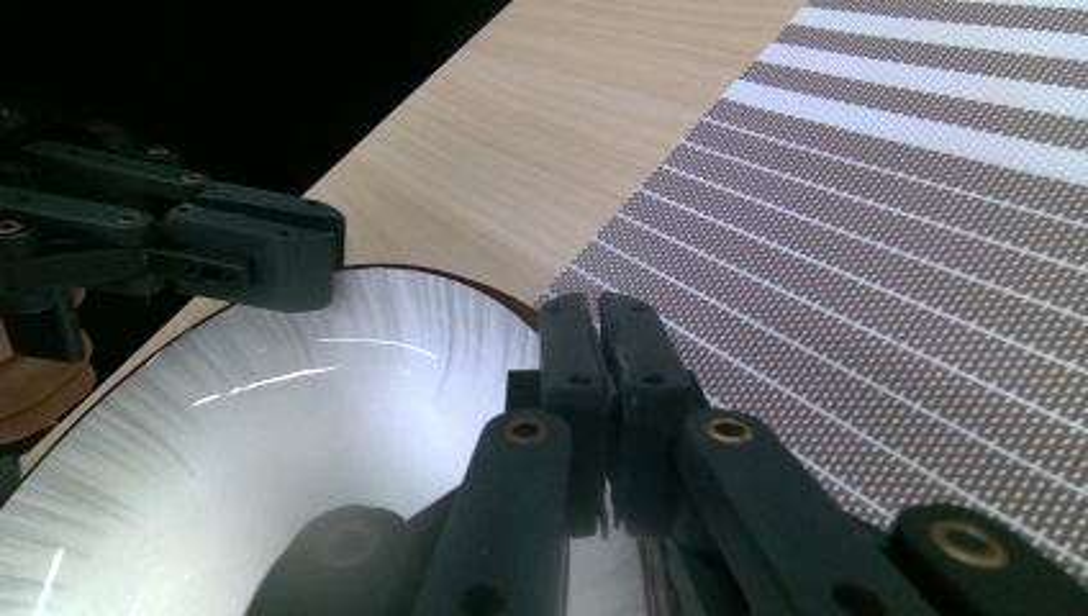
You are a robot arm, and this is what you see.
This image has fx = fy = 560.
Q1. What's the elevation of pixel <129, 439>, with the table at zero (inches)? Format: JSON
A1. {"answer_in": 1.6}

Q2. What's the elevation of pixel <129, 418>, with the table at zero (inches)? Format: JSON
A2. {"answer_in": 1.8}

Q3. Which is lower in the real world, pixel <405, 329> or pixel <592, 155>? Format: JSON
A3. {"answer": "pixel <592, 155>"}

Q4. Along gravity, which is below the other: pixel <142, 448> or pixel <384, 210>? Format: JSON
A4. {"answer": "pixel <384, 210>"}

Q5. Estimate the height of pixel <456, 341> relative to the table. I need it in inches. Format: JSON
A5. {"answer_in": 0.9}

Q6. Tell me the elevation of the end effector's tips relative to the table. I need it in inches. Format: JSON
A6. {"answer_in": 2.1}

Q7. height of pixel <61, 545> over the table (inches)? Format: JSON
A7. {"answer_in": 1.5}

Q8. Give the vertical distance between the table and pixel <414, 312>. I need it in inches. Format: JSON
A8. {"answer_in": 1.2}

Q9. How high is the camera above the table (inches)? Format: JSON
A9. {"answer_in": 5.7}

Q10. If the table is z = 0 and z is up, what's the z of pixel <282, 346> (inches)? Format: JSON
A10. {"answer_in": 1.3}

